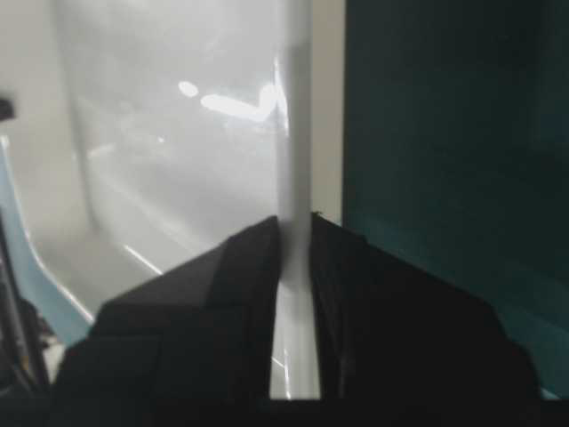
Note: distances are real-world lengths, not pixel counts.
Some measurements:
distance from the spot at pixel (521, 64) to the spot at pixel (480, 161) is roughly 26 millimetres
The spot at pixel (421, 236) sits 168 millimetres from the camera.
When the spot at pixel (447, 187) and the spot at pixel (365, 208) are compared by distance to the camera, the closer is the spot at pixel (447, 187).
The z-distance from the camera to the spot at pixel (480, 161) is 144 millimetres.
From the camera, the spot at pixel (42, 280) is more distant than the spot at pixel (521, 64) by 466 millimetres.
In this image, the depth of the spot at pixel (532, 153) is roughly 133 millimetres.
The spot at pixel (421, 236) lies at a distance from the spot at pixel (365, 208) of about 22 millimetres.
